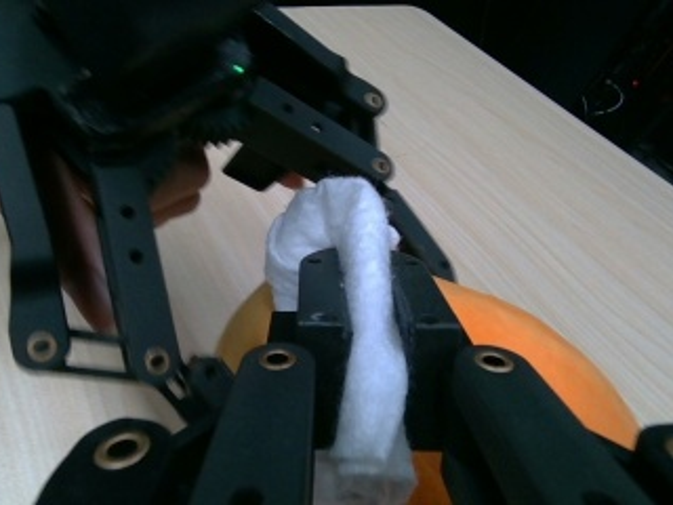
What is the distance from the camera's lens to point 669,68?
4.640ft

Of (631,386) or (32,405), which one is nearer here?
(32,405)

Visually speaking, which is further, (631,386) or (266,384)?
(631,386)

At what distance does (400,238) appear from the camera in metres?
0.145

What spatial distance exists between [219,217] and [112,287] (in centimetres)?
18.7

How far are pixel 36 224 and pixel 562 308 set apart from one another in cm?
31.1

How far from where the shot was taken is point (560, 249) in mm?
357

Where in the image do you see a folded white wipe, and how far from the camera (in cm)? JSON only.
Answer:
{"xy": [362, 316], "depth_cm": 8.3}

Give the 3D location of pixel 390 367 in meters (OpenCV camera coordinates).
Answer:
(0.009, 0.019, 0.077)

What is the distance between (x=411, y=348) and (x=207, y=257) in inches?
8.20

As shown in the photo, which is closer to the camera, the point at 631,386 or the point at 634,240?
the point at 631,386

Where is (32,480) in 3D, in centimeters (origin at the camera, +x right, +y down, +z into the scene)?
(-11.8, 8.9, 17.0)

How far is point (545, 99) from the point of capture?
1.779ft

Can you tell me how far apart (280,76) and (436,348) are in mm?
107

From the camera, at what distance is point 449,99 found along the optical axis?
478 millimetres

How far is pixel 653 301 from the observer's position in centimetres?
34.5

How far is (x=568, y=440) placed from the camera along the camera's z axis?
0.175 ft

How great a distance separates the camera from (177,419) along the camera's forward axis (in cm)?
19.8
